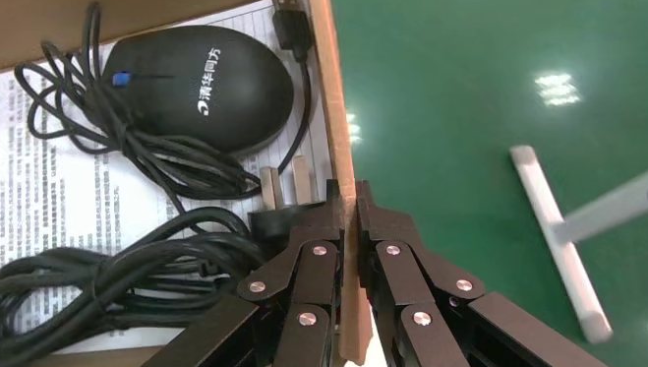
Input: What's the depth to pixel (567, 95)? I need it in cm. Reply in plain English.
Output: Around 101.8 centimeters.
Input: What's the depth to pixel (515, 159)? I need it in cm. Reply in plain English.
Output: Around 96.3 centimeters.
Input: What's the depth to pixel (381, 184)? I need it in cm. Reply in plain English.
Output: Around 97.1 centimeters.
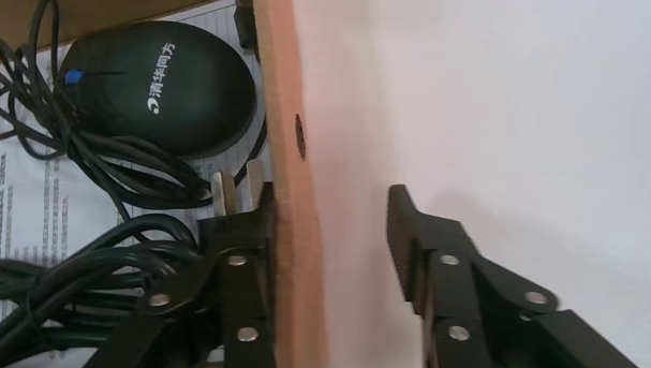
Input: What's the depth to pixel (257, 364)? I need it in cm. Reply in plain English.
Output: Around 8.3 centimeters.
Input: What's the depth to pixel (587, 286)? I need it in cm. Reply in plain English.
Output: Around 16.5 centimeters.
Input: What's the depth to pixel (175, 90)? I need it in cm. Reply in plain English.
Output: Around 18.5 centimeters.
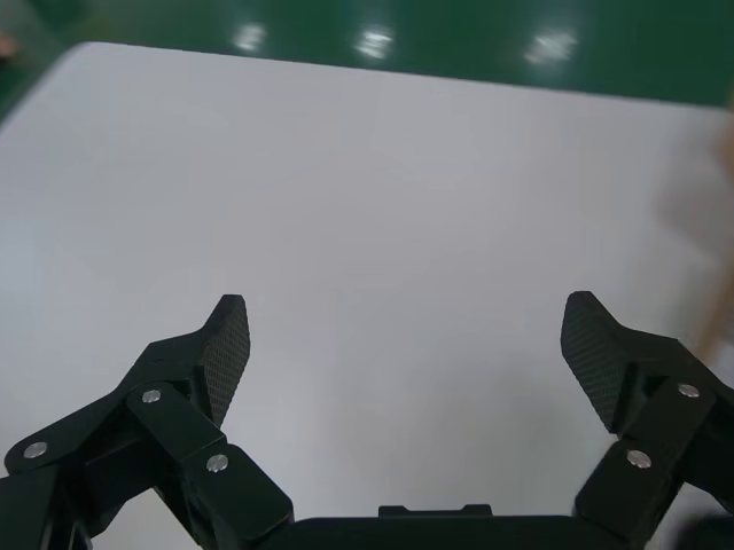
Input: What's the depth to pixel (82, 379)? I need it in cm. Reply in plain English.
Output: Around 48.5 centimeters.
Input: What's the depth to pixel (630, 87)? I need it in cm. Reply in plain English.
Output: Around 43.5 centimeters.
Input: What's the depth to pixel (317, 416)? I need it in cm. Reply in plain English.
Output: Around 37.1 centimeters.
